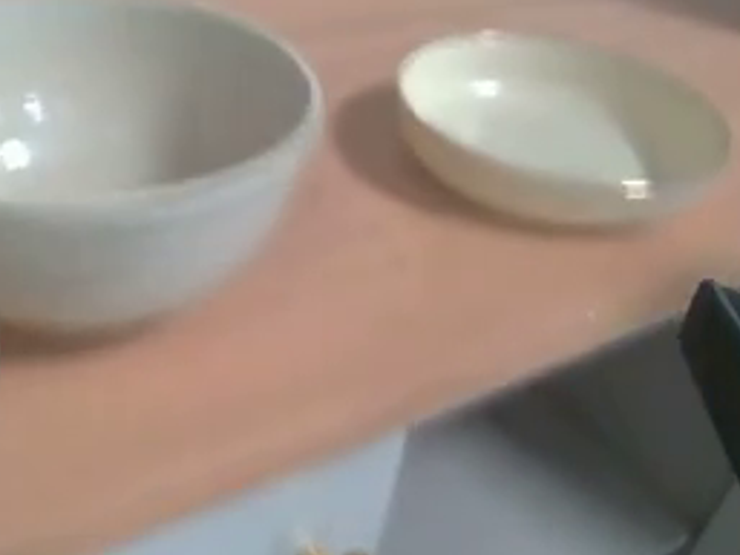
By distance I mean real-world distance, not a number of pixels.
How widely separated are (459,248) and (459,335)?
0.051 meters

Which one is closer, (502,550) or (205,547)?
(205,547)

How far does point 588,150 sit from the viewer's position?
0.410 metres

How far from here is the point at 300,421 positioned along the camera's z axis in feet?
0.804

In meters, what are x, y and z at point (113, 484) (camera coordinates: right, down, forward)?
(-0.061, 0.049, 0.214)

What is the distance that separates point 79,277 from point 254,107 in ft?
0.306

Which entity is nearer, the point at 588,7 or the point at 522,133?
the point at 522,133

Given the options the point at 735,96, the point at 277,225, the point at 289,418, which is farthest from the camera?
the point at 735,96

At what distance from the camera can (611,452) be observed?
760 millimetres

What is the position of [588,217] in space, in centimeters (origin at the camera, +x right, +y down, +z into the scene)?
(7.5, -2.0, 33.9)

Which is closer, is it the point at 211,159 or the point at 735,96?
the point at 211,159

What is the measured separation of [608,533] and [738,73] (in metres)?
0.349

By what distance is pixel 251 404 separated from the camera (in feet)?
0.793

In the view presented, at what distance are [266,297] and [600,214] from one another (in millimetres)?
126

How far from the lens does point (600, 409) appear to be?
2.483 feet

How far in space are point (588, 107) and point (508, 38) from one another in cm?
4.7

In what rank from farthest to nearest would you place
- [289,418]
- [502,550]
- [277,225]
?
[502,550]
[277,225]
[289,418]

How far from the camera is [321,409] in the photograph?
0.816 feet

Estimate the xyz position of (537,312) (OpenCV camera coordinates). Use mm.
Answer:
(50, 11, 296)

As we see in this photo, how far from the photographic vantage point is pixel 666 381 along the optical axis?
0.705m

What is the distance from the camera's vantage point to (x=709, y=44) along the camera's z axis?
0.548 meters

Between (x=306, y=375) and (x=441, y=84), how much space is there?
20.1cm

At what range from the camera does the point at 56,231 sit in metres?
0.215
